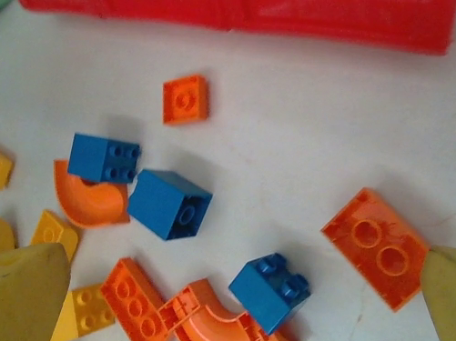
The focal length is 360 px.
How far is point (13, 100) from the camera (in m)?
0.379
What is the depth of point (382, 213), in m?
0.169
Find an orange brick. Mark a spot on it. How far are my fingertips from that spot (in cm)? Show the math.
Where the fingertips would meet: pixel (245, 262), depth: about 9.4 cm
Orange brick: pixel (378, 248), depth: about 16.7 cm
Forward = object depth - fingertip depth = 16.7 - 9.4 = 7.3 cm
Right of the fingertips: about 6.3 cm
Down from the fingertips: about 2.0 cm
Total distance = sqrt(forward^2 + right^2 + down^2) = sqrt(7.3^2 + 6.3^2 + 2.0^2) = 9.8 cm
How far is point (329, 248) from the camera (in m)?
0.198
